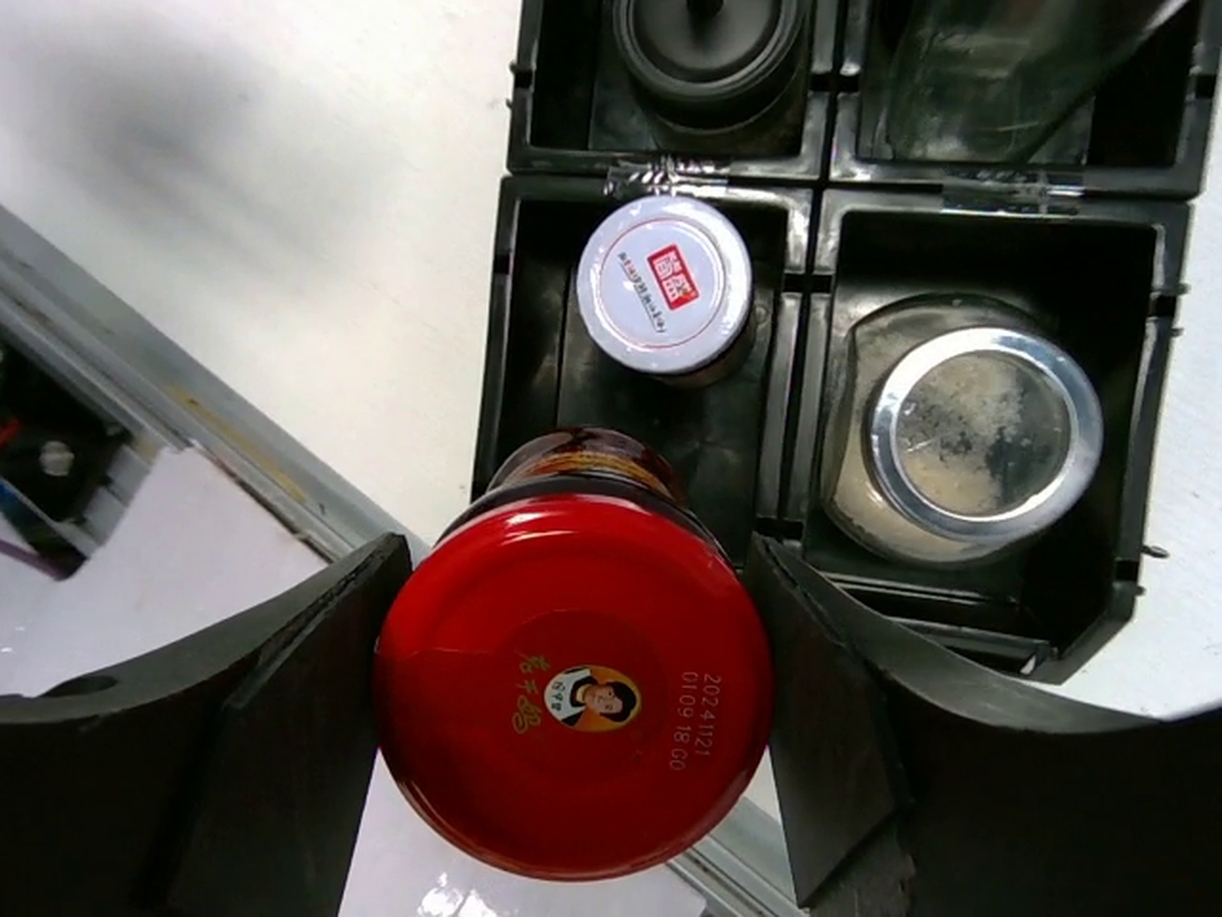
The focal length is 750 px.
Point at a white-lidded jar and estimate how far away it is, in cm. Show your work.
Position in the image: (663, 285)
Opposite edges: (665, 197), (665, 379)
Span in the image = 379 - 197 = 182 px
Physical span ≈ 6.3 cm
Distance from the camera = focal length · physical span / span in the image = 750 · 6.3 / 182 = 26.0 cm
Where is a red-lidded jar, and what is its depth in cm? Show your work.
Position in the image: (575, 709)
Opposite edges: (437, 549), (733, 801)
Span in the image = √((733 - 437)² + (801 - 549)²) = 389 px
Physical span ≈ 6.0 cm
Distance from the camera = focal length · physical span / span in the image = 750 · 6.0 / 389 = 11.6 cm
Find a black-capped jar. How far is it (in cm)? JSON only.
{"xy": [711, 39], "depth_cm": 24.0}
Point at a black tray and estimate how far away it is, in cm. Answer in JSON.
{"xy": [802, 365], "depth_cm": 27.4}
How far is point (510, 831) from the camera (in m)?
0.115
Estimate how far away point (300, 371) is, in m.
0.399
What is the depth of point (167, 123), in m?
0.409
